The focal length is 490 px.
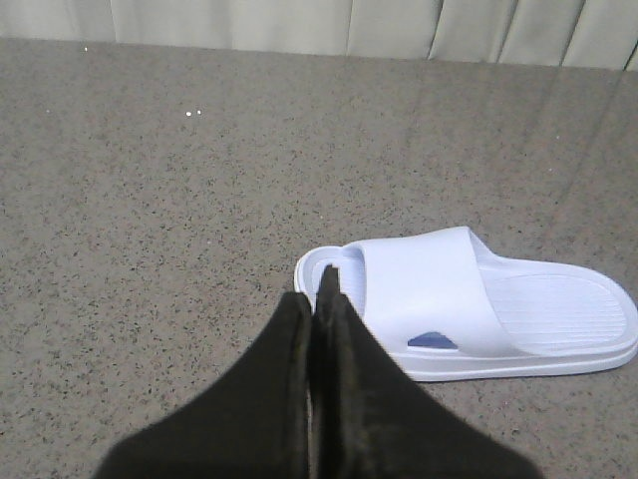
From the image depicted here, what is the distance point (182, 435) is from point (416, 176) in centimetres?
44.8

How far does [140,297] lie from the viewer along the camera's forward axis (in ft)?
1.163

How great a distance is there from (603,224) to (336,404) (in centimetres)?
44.9

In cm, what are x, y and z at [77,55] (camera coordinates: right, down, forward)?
(-31.9, -21.2, 64.7)

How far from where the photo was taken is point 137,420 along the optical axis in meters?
0.287

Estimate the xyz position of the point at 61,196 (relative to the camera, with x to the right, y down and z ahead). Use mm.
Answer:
(-227, -19, 433)

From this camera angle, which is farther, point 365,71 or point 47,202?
point 365,71

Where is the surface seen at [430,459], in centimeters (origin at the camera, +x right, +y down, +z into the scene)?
(1.3, 2.8, 5.7)

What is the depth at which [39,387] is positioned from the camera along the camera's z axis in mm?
299

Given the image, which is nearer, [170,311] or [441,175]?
[170,311]

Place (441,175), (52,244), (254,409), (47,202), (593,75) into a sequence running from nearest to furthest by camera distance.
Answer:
(254,409), (52,244), (47,202), (441,175), (593,75)

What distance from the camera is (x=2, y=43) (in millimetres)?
662

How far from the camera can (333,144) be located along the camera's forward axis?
1.716 feet

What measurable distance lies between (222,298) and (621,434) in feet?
0.887

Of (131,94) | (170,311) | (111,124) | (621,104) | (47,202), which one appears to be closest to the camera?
(170,311)

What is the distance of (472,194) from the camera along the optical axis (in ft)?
1.546

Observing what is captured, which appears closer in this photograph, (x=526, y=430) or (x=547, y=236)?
(x=526, y=430)

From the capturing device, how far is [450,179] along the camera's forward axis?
48.7 cm

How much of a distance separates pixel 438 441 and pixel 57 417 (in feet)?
0.961

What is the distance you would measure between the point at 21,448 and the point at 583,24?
2.546 ft

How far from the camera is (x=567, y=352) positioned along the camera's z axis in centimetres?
31.1

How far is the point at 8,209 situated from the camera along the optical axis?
0.417 metres

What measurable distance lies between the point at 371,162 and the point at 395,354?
241mm
